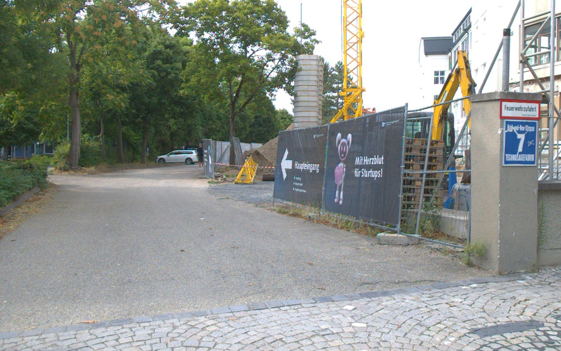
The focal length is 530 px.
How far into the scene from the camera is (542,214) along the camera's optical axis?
20.1ft

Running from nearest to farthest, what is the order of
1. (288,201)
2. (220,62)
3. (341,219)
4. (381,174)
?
(381,174), (341,219), (288,201), (220,62)

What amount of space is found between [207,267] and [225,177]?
19464 millimetres

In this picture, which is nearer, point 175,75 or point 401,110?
point 401,110

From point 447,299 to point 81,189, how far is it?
17.7 meters

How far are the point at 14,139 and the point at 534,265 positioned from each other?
4354 cm

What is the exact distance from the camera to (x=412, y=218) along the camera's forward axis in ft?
30.8

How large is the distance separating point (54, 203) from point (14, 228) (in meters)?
5.17

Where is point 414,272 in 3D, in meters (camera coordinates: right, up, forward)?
(1.59, -1.10, 6.28)

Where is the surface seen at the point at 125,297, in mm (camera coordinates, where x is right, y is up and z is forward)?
(-1570, -1179, 5429)

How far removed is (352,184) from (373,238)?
141 cm

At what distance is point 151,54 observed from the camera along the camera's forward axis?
4087cm

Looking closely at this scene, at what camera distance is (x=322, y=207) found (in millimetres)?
10938

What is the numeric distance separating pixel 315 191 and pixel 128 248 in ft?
16.1

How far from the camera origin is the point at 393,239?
7839 mm

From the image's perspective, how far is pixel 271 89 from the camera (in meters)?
30.1

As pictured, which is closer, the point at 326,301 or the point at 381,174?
the point at 326,301

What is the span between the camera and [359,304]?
5.18m

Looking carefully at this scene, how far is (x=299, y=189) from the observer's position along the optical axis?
1294 cm

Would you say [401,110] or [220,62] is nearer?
[401,110]

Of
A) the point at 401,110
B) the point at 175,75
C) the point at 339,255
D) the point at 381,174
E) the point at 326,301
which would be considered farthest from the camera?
the point at 175,75

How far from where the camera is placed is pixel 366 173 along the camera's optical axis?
9364 mm

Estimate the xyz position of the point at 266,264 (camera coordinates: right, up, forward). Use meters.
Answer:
(-0.19, -1.11, 6.90)
